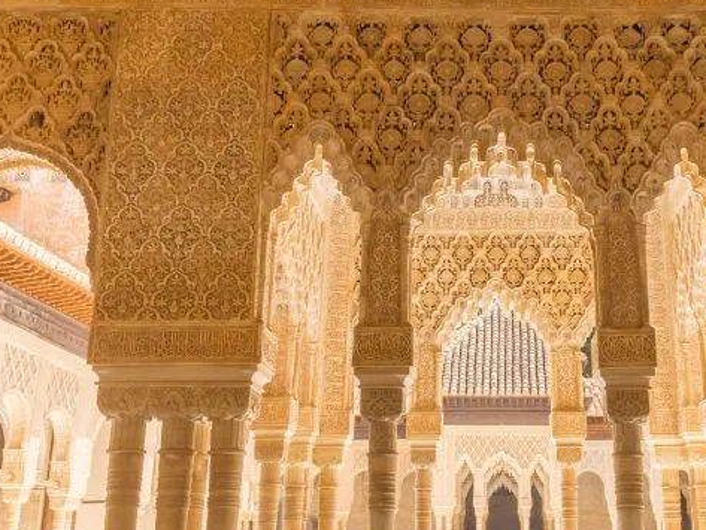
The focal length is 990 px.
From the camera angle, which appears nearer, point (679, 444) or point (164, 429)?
point (164, 429)

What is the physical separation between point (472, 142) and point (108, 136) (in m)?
1.81

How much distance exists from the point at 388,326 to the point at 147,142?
4.93 feet

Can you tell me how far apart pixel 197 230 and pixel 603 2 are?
2.38 metres

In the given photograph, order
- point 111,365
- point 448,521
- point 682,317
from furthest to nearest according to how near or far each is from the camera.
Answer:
point 448,521 → point 682,317 → point 111,365

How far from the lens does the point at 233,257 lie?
4932 mm

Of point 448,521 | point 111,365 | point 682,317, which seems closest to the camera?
point 111,365

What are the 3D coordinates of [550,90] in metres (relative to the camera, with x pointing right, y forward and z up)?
(1.01, 5.00, 0.90)

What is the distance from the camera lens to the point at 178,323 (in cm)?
489

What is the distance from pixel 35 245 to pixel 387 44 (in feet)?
20.4

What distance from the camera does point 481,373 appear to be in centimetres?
1818

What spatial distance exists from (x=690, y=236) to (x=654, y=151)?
6.51 ft

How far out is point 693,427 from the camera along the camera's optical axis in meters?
6.96

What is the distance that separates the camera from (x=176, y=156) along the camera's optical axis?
5.09m

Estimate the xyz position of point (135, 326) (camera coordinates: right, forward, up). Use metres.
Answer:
(-1.02, 4.91, -0.30)

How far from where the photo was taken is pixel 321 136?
200 inches

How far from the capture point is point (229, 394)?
190 inches

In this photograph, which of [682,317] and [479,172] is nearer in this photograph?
[479,172]

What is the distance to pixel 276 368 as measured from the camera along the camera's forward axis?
7.00 m

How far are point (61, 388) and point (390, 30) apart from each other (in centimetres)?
944

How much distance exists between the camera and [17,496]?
12.0 metres

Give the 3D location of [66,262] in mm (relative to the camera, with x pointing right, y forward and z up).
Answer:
(-3002, 11129, 21)

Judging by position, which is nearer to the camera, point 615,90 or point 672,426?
point 615,90
